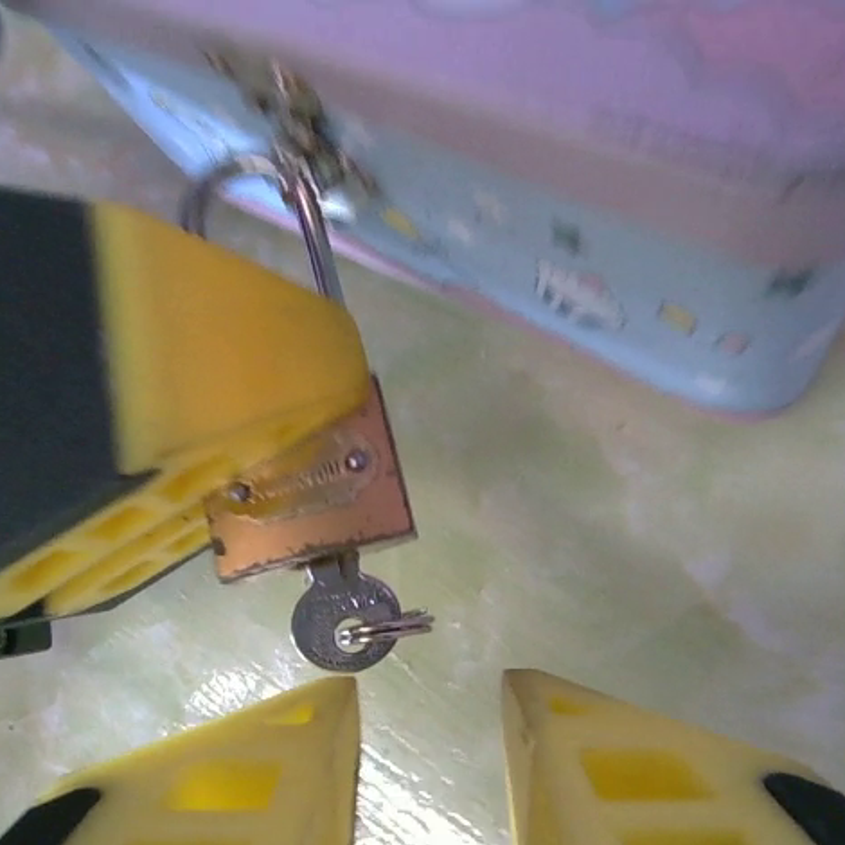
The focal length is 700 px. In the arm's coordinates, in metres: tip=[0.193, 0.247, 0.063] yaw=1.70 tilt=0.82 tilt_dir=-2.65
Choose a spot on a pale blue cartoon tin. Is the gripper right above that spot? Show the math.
Pale blue cartoon tin: at (682, 162)
Spot straight below the gripper: (523, 691)
Offset right in the picture ≈ 0.039 m
Offset up in the picture ≈ 0.053 m
Picture right, in the arm's axes = (cos(yaw), sin(yaw)) = (cos(1.70), sin(1.70)) = (-0.129, 0.992)
Picture up, in the arm's axes = (-sin(yaw), cos(yaw)) = (-0.992, -0.129)
Move = offset right * picture right + offset up * picture up = 0.039 * (-0.129, 0.992) + 0.053 * (-0.992, -0.129) = (-0.058, 0.032) m
New position = tip + move = (0.193, 0.247) + (-0.058, 0.032) = (0.135, 0.279) m
Distance to move = sqrt((-0.058)^2 + 0.032^2) = 0.066 m
Lined up (within 0.02 m)? 0.066 >= 0.02, so no
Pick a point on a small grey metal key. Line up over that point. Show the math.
Small grey metal key: at (340, 622)
Spot straight below the gripper: (523, 691)
Offset right in the picture ≈ -0.016 m
Offset up in the picture ≈ 0.011 m
Picture right, in the arm's axes = (cos(yaw), sin(yaw)) = (cos(1.70), sin(1.70)) = (-0.129, 0.992)
Picture up, in the arm's axes = (-sin(yaw), cos(yaw)) = (-0.992, -0.129)
Move = offset right * picture right + offset up * picture up = -0.016 * (-0.129, 0.992) + 0.011 * (-0.992, -0.129) = (-0.009, -0.017) m
New position = tip + move = (0.193, 0.247) + (-0.009, -0.017) = (0.184, 0.230) m
Distance to move = sqrt((-0.009)^2 + (-0.017)^2) = 0.019 m
Lined up before the move (within 0.02 m)? 0.019 < 0.02, so yes
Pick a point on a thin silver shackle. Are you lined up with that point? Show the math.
Thin silver shackle: at (319, 234)
Spot straight below the gripper: (523, 691)
Offset right in the picture ≈ -0.016 m
Offset up in the picture ≈ 0.074 m
Picture right, in the arm's axes = (cos(yaw), sin(yaw)) = (cos(1.70), sin(1.70)) = (-0.129, 0.992)
Picture up, in the arm's axes = (-sin(yaw), cos(yaw)) = (-0.992, -0.129)
Move = offset right * picture right + offset up * picture up = -0.016 * (-0.129, 0.992) + 0.074 * (-0.992, -0.129) = (-0.071, -0.025) m
New position = tip + move = (0.193, 0.247) + (-0.071, -0.025) = (0.122, 0.222) m
Distance to move = sqrt((-0.071)^2 + (-0.025)^2) = 0.075 m
Lined up (within 0.02 m)? 0.075 >= 0.02, so no
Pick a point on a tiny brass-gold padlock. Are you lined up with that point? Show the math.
Tiny brass-gold padlock: at (313, 509)
Spot straight below the gripper: (523, 691)
Offset right in the picture ≈ -0.016 m
Offset up in the picture ≈ 0.027 m
Picture right, in the arm's axes = (cos(yaw), sin(yaw)) = (cos(1.70), sin(1.70)) = (-0.129, 0.992)
Picture up, in the arm's axes = (-sin(yaw), cos(yaw)) = (-0.992, -0.129)
Move = offset right * picture right + offset up * picture up = -0.016 * (-0.129, 0.992) + 0.027 * (-0.992, -0.129) = (-0.025, -0.019) m
New position = tip + move = (0.193, 0.247) + (-0.025, -0.019) = (0.168, 0.228) m
Distance to move = sqrt((-0.025)^2 + (-0.019)^2) = 0.031 m
Lined up (within 0.02 m)? 0.031 >= 0.02, so no
